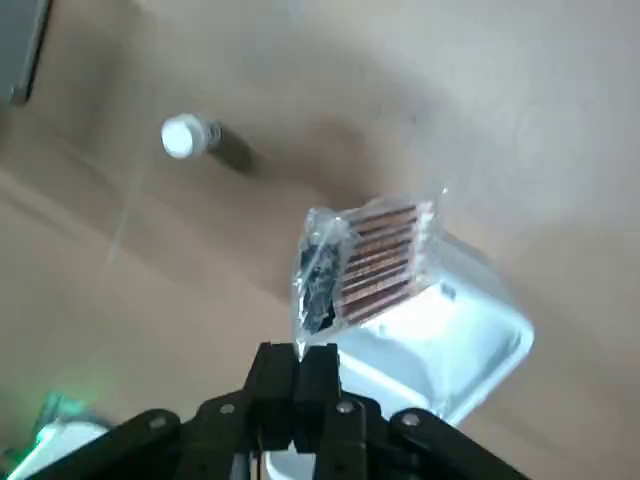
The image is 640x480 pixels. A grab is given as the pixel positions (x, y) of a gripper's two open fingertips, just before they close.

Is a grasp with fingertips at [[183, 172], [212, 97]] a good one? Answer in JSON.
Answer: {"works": true}

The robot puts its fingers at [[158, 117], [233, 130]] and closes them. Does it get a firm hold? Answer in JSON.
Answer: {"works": true}

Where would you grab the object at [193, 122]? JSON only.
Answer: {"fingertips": [[186, 104], [204, 163]]}

